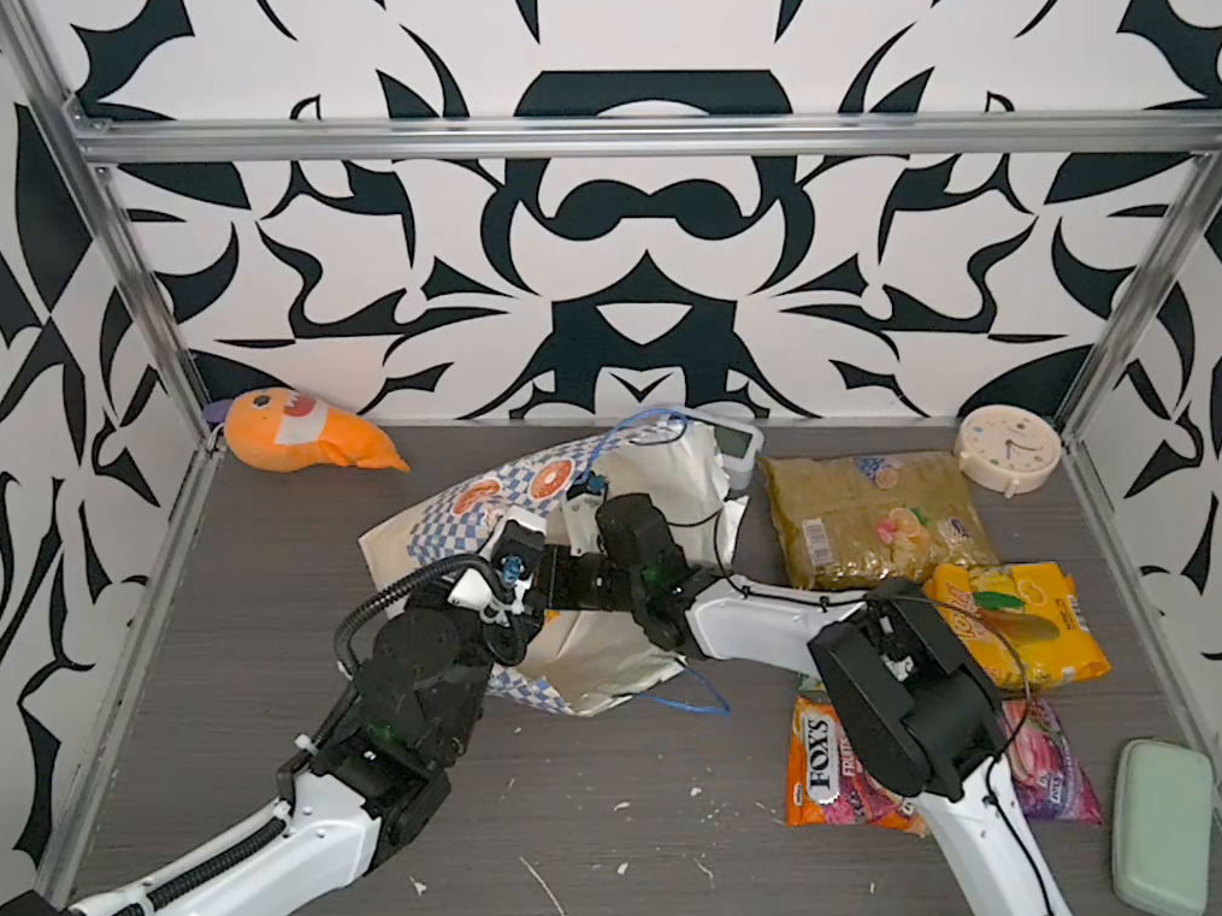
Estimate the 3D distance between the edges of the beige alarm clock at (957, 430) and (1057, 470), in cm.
13.0
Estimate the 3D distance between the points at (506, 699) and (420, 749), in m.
0.185
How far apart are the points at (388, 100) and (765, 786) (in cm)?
79.7
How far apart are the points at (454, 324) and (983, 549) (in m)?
0.702
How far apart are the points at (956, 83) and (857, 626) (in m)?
0.621
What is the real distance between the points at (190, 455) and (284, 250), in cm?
36.9
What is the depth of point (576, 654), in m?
0.995
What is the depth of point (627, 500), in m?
0.861
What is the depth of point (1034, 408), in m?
1.212
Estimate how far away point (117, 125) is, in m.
0.951
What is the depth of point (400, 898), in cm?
85.5
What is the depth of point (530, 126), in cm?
96.3
